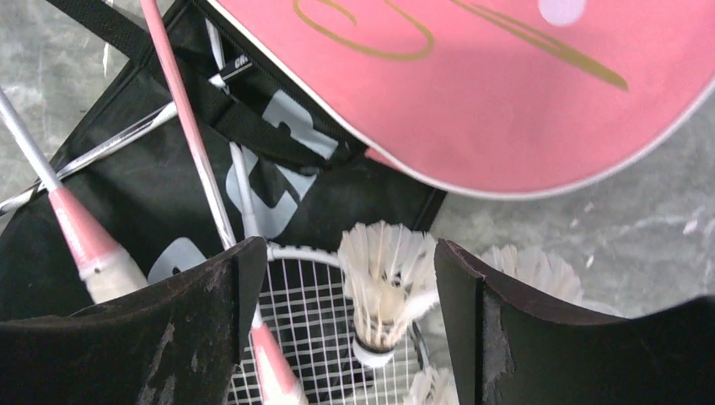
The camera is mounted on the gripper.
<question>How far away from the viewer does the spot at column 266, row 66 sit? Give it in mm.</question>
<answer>181 mm</answer>
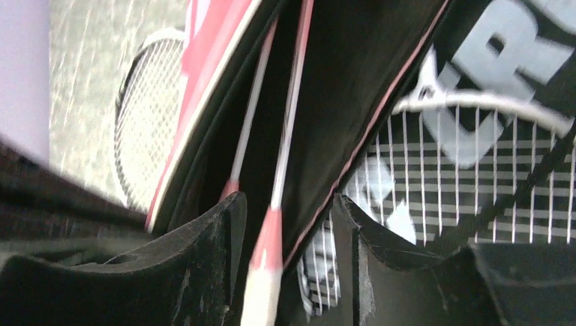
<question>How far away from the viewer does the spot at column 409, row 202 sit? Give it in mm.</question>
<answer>211 mm</answer>
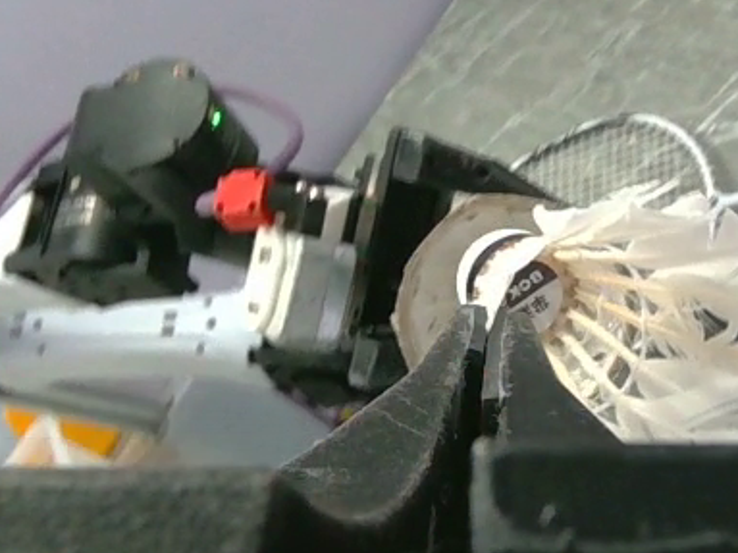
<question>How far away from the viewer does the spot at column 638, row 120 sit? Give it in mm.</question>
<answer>614 mm</answer>
